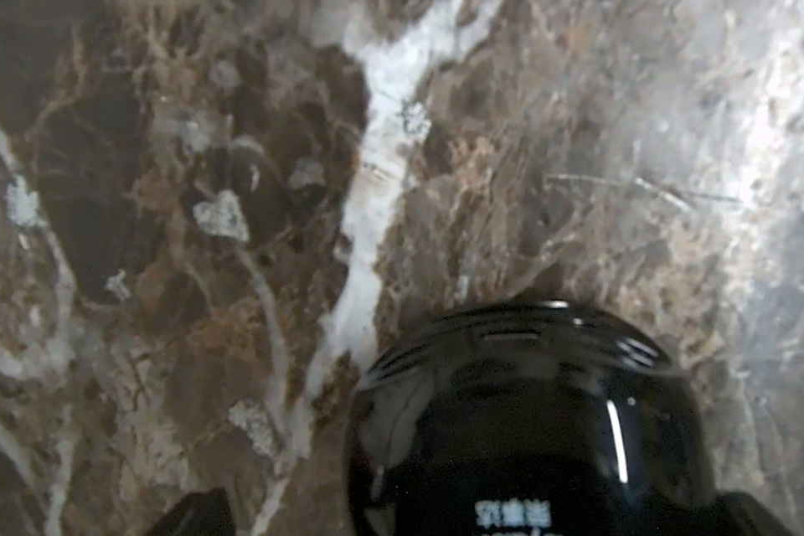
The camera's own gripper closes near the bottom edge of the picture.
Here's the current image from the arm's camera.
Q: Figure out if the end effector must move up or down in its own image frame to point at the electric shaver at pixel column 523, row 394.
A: Up
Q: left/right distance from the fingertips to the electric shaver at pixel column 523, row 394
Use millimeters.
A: 7 mm to the right
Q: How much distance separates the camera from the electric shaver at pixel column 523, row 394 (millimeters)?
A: Roughly 75 mm
